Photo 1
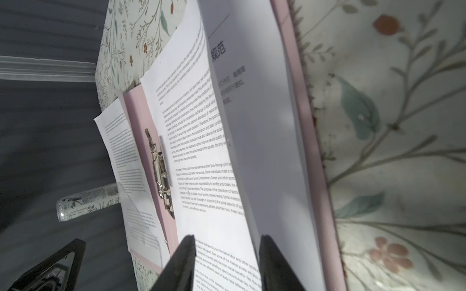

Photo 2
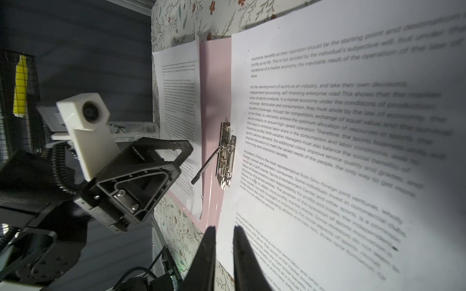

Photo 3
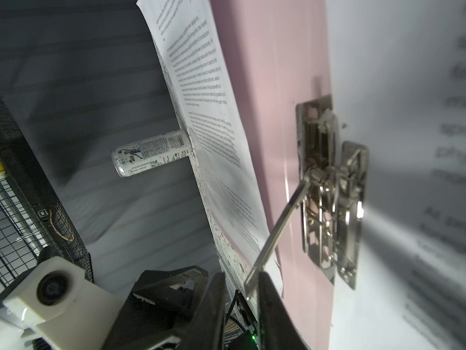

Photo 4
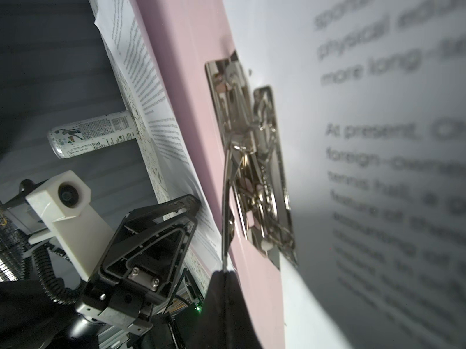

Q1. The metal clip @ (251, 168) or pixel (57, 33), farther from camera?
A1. pixel (57, 33)

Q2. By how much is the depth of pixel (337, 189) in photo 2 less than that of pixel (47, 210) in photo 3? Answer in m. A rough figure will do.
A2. 0.22

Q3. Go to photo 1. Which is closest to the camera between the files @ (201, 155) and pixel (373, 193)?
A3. pixel (373, 193)

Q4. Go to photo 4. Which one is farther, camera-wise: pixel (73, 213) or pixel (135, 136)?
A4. pixel (135, 136)

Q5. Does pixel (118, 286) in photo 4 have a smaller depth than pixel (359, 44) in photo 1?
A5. No.

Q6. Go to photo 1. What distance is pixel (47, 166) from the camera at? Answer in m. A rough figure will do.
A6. 0.54

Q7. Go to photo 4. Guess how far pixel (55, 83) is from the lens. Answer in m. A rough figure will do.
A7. 0.41

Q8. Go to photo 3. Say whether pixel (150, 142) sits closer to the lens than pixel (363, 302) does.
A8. No.

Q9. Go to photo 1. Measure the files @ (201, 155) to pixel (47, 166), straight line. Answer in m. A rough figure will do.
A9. 0.63

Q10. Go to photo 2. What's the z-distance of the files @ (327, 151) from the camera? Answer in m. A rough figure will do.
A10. 0.12

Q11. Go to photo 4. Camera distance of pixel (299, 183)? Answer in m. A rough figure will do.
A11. 0.07

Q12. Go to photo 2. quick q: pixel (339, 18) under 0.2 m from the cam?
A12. Yes.

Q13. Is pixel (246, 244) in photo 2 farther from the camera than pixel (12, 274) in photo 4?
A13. No.

